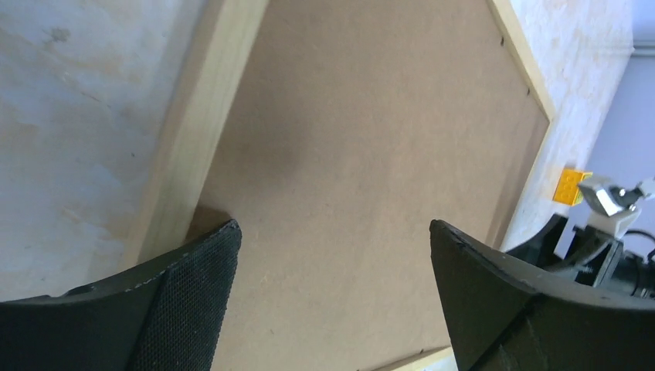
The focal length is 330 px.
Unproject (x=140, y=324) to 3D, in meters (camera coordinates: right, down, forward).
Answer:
(-0.043, 0.031, 0.073)

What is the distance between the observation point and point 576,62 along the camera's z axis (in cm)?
46.8

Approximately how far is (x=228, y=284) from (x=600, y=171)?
3.094ft

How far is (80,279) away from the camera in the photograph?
0.121 metres

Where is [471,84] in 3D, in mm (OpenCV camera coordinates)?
(114, -83, 272)

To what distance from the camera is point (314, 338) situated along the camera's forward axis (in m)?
0.223

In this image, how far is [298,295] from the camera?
199 millimetres

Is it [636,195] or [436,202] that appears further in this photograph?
[636,195]

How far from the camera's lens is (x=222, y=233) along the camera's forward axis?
0.128 meters

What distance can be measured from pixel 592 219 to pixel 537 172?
0.120m

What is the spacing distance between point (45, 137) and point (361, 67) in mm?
141

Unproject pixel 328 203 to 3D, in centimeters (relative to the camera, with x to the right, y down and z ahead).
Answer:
(-0.3, 1.1, 19.6)

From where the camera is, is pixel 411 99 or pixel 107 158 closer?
pixel 107 158

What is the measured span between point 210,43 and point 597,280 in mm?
426

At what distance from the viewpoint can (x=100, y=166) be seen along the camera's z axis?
0.114m

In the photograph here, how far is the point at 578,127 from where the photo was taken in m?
0.596

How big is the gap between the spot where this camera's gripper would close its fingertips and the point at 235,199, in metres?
0.046

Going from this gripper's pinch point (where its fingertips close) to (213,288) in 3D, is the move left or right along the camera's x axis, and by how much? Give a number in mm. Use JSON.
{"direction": "left", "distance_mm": 43}

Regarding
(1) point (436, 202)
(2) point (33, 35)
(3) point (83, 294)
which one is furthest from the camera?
(1) point (436, 202)

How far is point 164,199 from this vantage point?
12.8cm

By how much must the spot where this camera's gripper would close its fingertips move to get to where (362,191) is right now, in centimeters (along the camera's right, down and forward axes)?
(1.9, -1.6, 6.5)

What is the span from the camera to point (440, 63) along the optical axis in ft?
0.765

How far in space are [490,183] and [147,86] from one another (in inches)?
13.73

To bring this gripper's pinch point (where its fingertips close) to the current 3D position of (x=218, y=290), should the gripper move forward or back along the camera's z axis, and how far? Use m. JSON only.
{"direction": "back", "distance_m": 0.025}

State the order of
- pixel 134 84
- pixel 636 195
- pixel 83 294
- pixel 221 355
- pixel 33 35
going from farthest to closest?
pixel 636 195 > pixel 221 355 > pixel 134 84 > pixel 33 35 > pixel 83 294

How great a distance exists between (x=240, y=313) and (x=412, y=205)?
0.504 ft

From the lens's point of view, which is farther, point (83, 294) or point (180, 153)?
point (180, 153)
